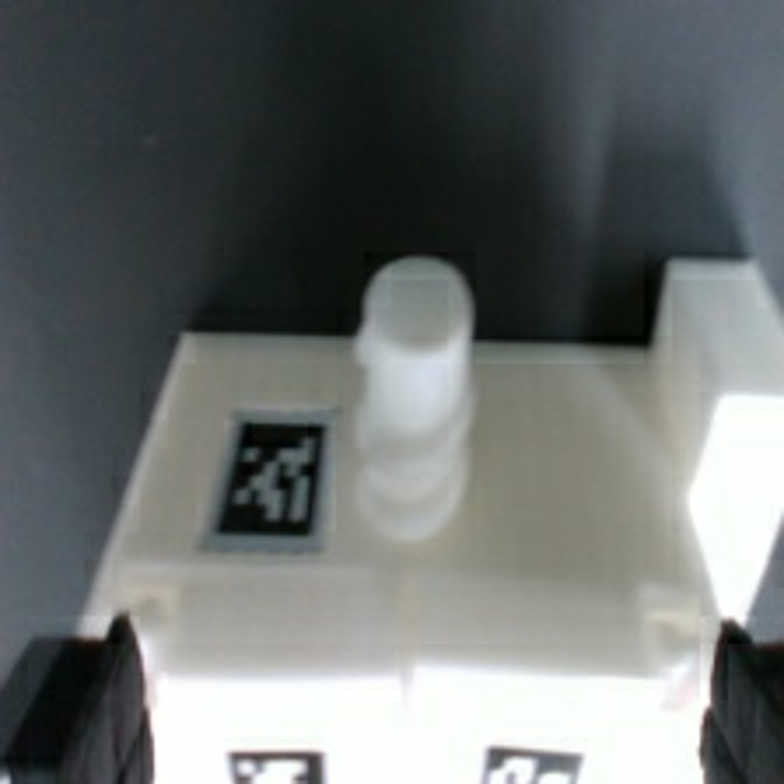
What distance is the short white peg from the camera at?
Answer: About 0.099 metres
how wide the short white peg is?
Answer: About 0.021 metres
